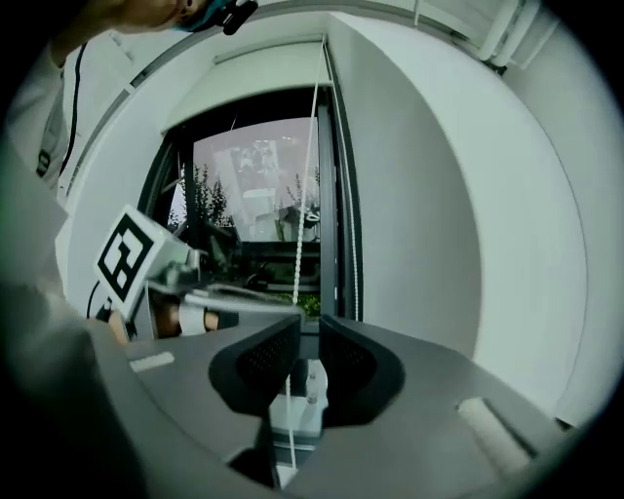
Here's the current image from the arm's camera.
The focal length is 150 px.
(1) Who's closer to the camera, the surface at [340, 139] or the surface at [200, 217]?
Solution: the surface at [340, 139]
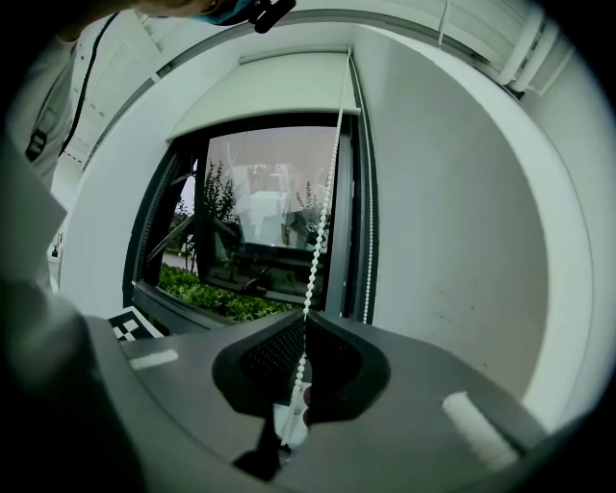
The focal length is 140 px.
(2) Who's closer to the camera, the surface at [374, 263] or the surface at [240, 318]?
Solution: the surface at [374, 263]
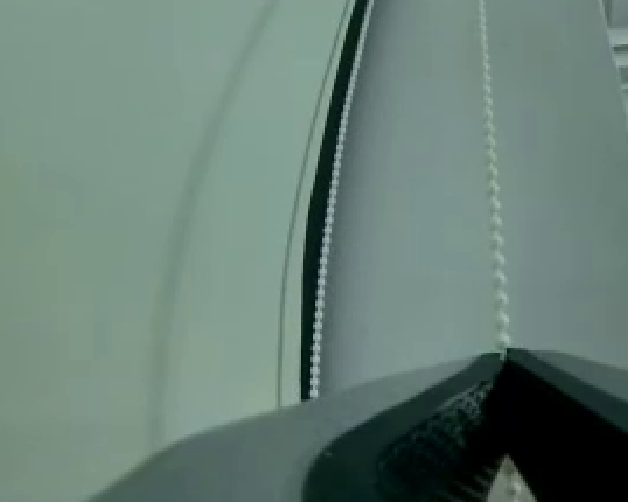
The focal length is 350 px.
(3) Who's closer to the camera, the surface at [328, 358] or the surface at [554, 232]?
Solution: the surface at [554, 232]
